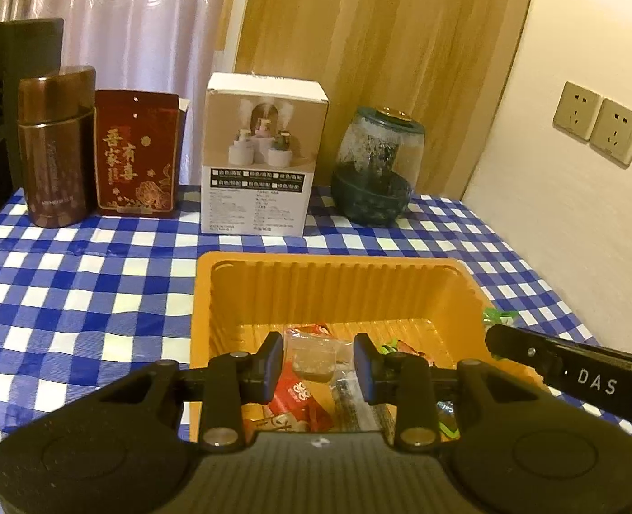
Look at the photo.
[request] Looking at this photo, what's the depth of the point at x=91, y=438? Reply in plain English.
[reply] It's roughly 5.0 centimeters from the lens.
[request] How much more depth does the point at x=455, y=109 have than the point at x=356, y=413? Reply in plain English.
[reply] About 32.5 centimeters further away.
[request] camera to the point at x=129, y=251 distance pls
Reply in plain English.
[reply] It's about 35.1 centimeters away.
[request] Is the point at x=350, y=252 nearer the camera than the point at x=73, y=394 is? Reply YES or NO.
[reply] NO
